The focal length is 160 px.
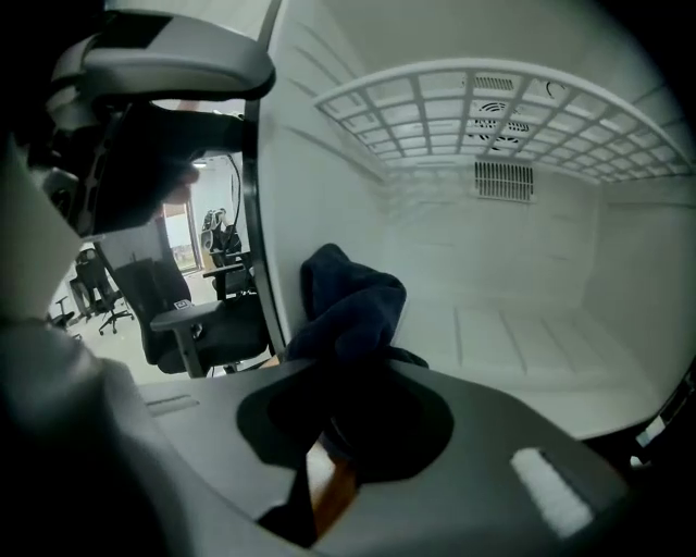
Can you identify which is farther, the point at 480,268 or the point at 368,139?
the point at 480,268

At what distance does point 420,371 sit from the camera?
0.075 metres

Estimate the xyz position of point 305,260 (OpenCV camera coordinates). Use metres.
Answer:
(-0.033, -0.011, 0.116)

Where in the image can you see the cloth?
(349,300)

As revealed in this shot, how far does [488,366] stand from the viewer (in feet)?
0.362

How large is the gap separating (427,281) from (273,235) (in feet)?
0.765

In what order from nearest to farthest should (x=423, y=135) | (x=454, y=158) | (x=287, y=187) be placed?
1. (x=287, y=187)
2. (x=423, y=135)
3. (x=454, y=158)

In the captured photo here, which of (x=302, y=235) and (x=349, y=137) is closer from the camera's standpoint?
(x=302, y=235)

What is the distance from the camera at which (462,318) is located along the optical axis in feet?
0.585

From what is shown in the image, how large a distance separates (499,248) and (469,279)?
64 mm

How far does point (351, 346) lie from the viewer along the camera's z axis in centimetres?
8.7

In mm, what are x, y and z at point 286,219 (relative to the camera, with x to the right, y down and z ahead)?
(-43, -38, 103)

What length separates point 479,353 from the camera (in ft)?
0.414

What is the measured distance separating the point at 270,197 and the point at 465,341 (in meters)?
0.215

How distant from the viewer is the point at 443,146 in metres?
0.150

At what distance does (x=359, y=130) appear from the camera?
134 millimetres

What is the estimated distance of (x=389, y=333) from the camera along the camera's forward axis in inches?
3.90

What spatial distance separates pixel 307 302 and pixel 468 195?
24.9 cm
